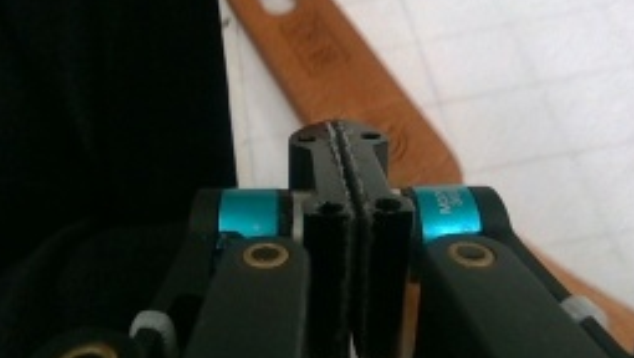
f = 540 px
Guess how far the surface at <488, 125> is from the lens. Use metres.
0.129 metres
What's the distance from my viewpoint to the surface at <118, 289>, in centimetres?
20.3 centimetres
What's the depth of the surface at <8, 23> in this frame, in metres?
0.254 metres
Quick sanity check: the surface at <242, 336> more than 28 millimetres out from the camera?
yes
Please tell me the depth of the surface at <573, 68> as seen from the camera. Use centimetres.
13.4 centimetres
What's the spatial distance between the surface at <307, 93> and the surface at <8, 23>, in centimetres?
20.1 centimetres
